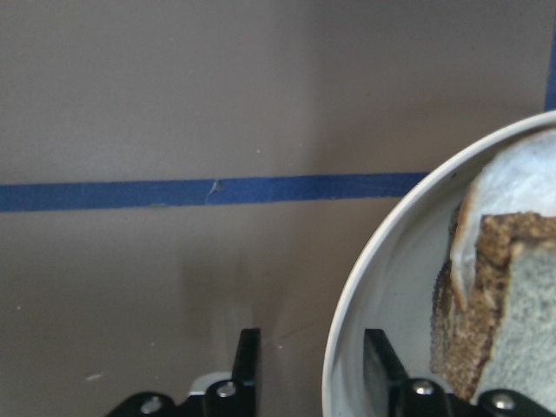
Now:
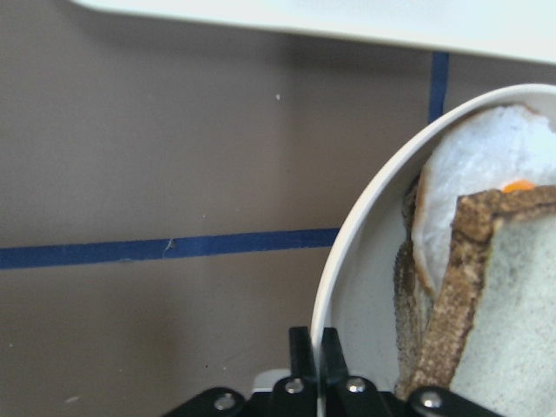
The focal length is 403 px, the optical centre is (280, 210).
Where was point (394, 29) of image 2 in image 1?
out of view
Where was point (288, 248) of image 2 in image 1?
[364, 197]
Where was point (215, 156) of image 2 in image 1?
[275, 70]
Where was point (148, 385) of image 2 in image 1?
[185, 364]
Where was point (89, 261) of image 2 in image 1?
[114, 206]
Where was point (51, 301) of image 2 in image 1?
[67, 254]
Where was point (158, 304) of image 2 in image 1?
[199, 263]
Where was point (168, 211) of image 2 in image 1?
[212, 143]
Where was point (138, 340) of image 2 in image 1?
[174, 309]
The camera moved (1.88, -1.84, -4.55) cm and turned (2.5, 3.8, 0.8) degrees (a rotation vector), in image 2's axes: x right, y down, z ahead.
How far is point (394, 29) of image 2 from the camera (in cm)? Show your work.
Match in image 1: out of view, so can't triangulate
Depth ≈ 19.7 cm
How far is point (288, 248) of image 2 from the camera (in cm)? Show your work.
Match in image 1: (364, 197)
Lens distortion: small
Corrected for the turn = (364, 197) rotated by (-2.5, -3.8, -0.8) degrees = (336, 214)
Shift in x = 336 - 288 = 48 px
Pixels from centre = 336 - 280 = 56 px
Depth = (focal length × move right - pixels from centre × move ahead) / shift = (403 × 1.88 - 56 × (-4.55)) / 48 = (757.64 - (-254.8)) / 48 = 1012.44 / 48 = 21.1 cm
